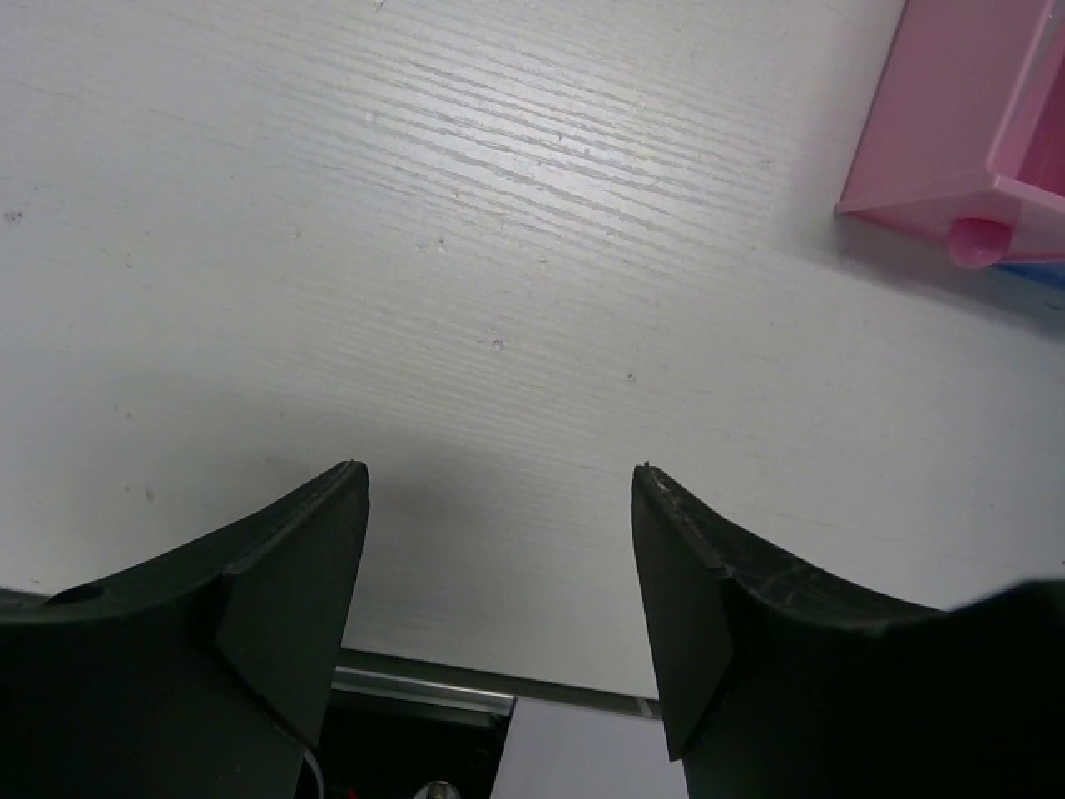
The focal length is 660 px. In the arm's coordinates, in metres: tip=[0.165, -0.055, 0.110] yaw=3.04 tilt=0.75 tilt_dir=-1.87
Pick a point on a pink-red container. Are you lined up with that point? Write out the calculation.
Pink-red container: pixel (959, 162)
Spot straight below the gripper: (460, 408)
Gap right in the picture ≈ 0.149 m
Gap up in the picture ≈ 0.083 m
Picture right, in the arm's axes = (cos(yaw), sin(yaw)) = (cos(3.04), sin(3.04)) = (-0.995, 0.101)
Picture up, in the arm's axes = (-sin(yaw), cos(yaw)) = (-0.101, -0.995)
Move = gap right * picture right + gap up * picture up = 0.149 * (-0.995, 0.101) + 0.083 * (-0.101, -0.995) = (-0.157, -0.068) m
Target = tip + move = (0.165, -0.055) + (-0.157, -0.068) = (0.008, -0.123) m
Distance to move = sqrt((-0.157)^2 + (-0.068)^2) = 0.171 m
Lined up (within 0.02 m)? 0.171 >= 0.02, so no
